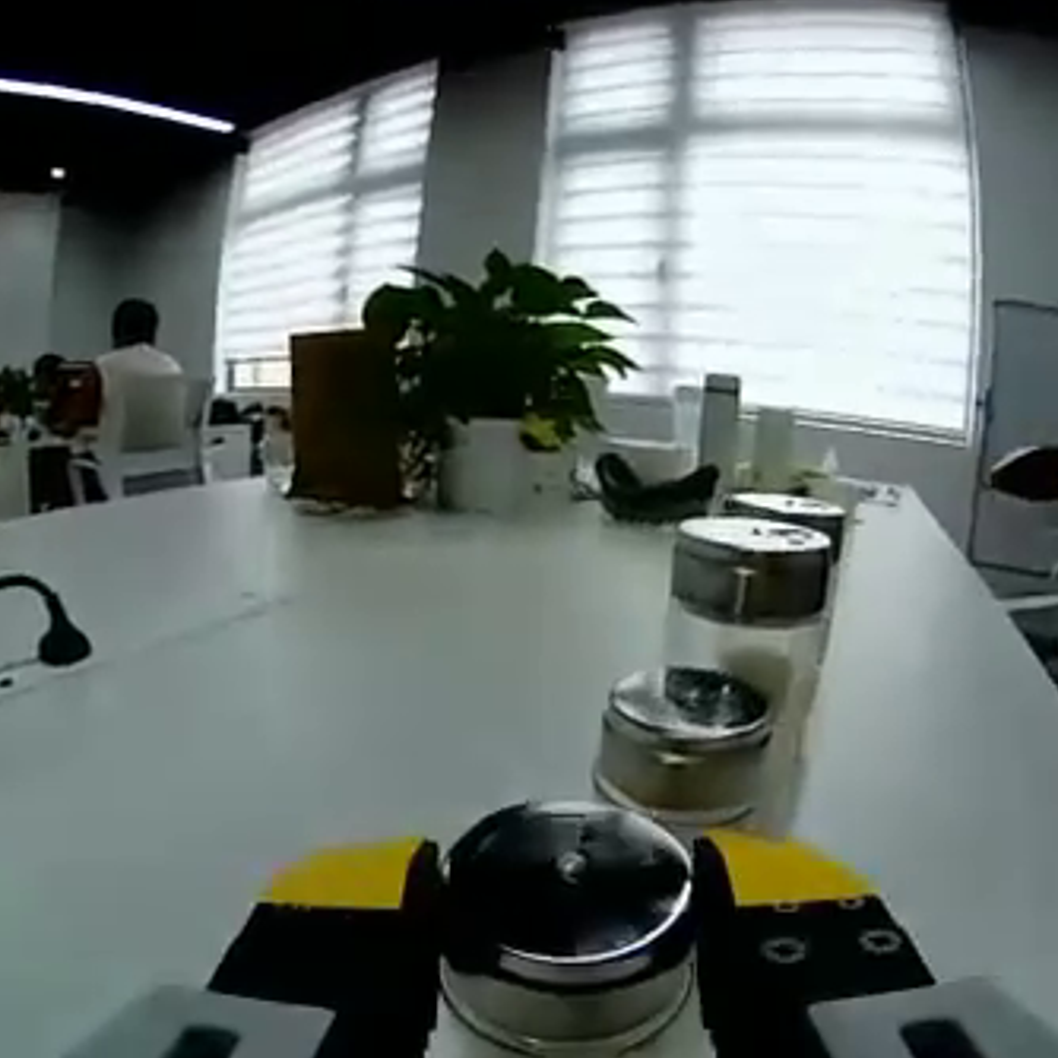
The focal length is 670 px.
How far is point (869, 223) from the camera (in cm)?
197.9
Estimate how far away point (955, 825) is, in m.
0.237
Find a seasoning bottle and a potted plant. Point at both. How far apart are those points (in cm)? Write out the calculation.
Seasoning bottle: at (568, 891), depth ~ 9.3 cm
Potted plant: at (505, 353), depth ~ 86.7 cm
Gap across the image ~ 32.9 cm
Depth gap = 86.7 - 9.3 = 77.4 cm
Distance = sqrt(gap across the image**2 + depth gap**2) = sqrt(32.9**2 + 77.4**2) = 84.1 cm
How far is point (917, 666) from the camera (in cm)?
41.7
